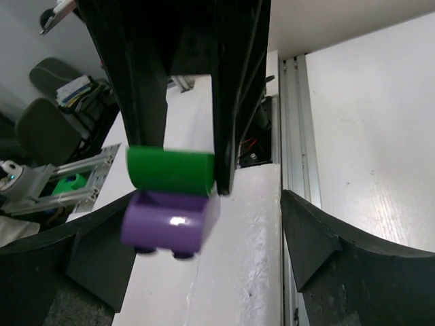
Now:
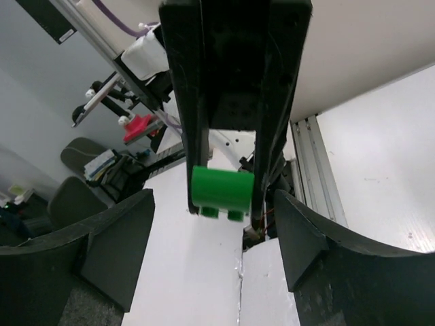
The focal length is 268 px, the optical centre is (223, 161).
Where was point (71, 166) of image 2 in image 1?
[40, 87]
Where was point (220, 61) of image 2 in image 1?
out of view
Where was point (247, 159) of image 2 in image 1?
hidden
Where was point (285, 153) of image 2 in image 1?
[268, 89]
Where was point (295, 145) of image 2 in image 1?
[279, 82]
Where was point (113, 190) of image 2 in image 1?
[88, 120]
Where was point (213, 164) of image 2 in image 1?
[194, 94]
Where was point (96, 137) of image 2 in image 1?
[70, 60]
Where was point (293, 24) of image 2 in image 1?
moved
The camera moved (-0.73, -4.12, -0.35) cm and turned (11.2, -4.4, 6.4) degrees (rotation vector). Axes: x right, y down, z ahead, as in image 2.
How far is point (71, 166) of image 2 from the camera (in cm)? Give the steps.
Same point in image 1: (40, 87)
Lens distortion: small
Corrected for the turn = (40, 87) rotated by (-11.2, 4.4, -6.4) degrees = (69, 161)
Parallax in y = 161 - 166 = -5 px, too small to triangulate
Estimated depth ≈ 256.4 cm
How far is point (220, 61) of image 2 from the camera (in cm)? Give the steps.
Same point in image 1: out of view, so can't triangulate
Estimated depth ≈ 17.7 cm
